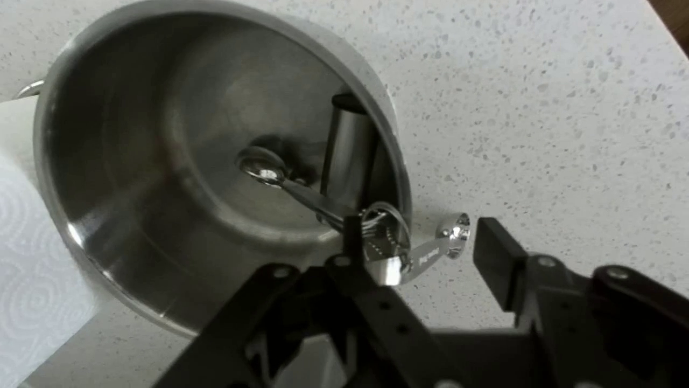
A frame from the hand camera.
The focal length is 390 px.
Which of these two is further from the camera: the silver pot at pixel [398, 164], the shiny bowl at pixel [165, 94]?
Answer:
shiny bowl
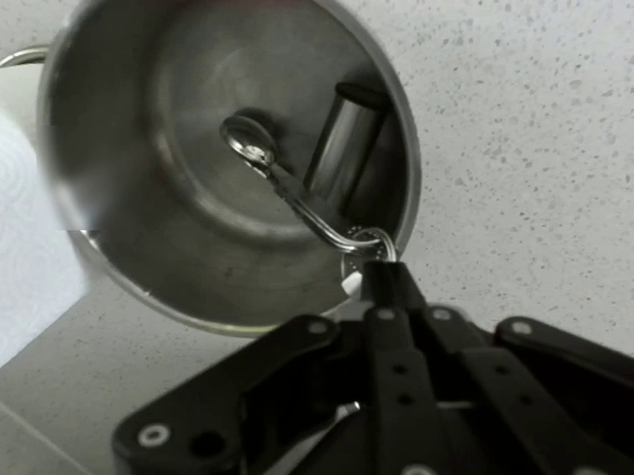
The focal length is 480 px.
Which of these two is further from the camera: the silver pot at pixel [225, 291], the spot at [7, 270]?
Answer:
silver pot at pixel [225, 291]
